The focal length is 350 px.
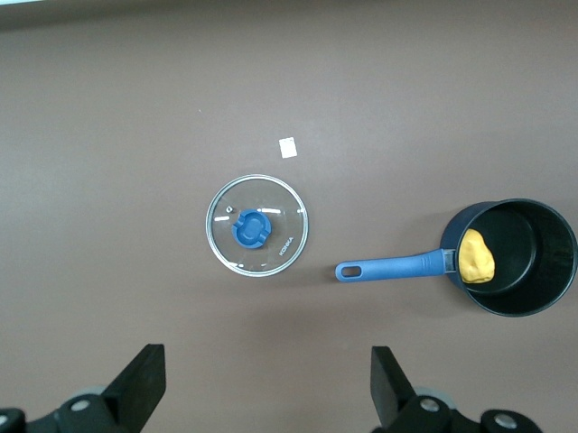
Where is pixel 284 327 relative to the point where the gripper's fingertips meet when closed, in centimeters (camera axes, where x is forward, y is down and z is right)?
(44.0, 12.4, -0.3)

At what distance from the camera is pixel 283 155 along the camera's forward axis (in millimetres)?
583

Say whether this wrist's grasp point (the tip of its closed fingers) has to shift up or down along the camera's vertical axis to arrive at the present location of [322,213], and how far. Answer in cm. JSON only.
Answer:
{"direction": "up", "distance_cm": 7.4}

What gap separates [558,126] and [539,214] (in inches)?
6.22

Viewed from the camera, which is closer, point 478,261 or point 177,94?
point 478,261

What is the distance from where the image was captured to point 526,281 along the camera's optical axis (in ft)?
1.85

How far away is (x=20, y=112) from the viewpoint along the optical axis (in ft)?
1.98

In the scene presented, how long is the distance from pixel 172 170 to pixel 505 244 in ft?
1.87

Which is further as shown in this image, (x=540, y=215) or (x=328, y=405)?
(x=328, y=405)

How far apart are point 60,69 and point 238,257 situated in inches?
17.46

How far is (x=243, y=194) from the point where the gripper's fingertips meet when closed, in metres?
0.45

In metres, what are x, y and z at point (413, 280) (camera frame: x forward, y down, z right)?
(0.586, 0.102, 0.204)

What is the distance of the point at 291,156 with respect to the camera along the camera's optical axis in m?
0.58

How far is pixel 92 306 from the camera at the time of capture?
2.035 feet

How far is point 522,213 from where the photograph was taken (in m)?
0.55

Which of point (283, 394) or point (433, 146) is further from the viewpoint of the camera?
point (283, 394)

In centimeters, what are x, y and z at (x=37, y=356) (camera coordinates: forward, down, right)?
(63.3, 24.9, -46.4)

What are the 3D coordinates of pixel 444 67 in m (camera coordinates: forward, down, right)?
(0.559, -0.247, 0.246)

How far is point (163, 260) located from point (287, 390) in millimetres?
315

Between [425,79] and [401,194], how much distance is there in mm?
188

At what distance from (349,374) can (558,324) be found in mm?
359

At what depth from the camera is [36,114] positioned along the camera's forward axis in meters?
0.60

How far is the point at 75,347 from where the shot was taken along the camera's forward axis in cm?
62.8

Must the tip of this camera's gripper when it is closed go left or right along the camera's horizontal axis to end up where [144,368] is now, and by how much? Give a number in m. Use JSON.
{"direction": "left", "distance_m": 0.045}

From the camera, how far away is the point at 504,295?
56.2 cm
